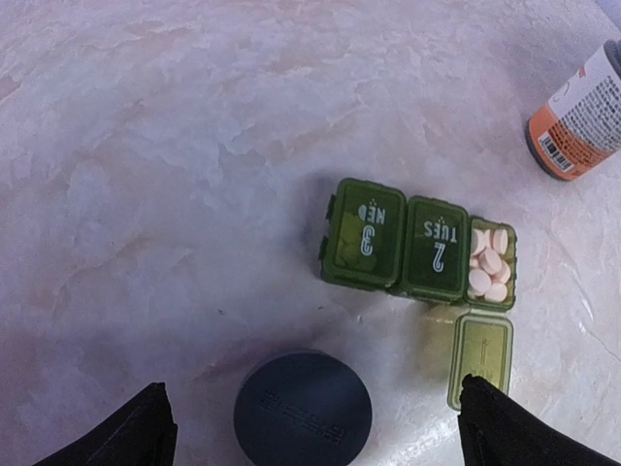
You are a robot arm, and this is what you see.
Question: Suppose the orange bottle at (580, 116) was accidentally set down in the dark round cap at (304, 407)'s spot. To return it, should it go left or right in this view?
Answer: Right

Question: If this image were split down the middle into two tiles, which tile would lack the orange bottle at (580, 116), right or left?
Answer: Left

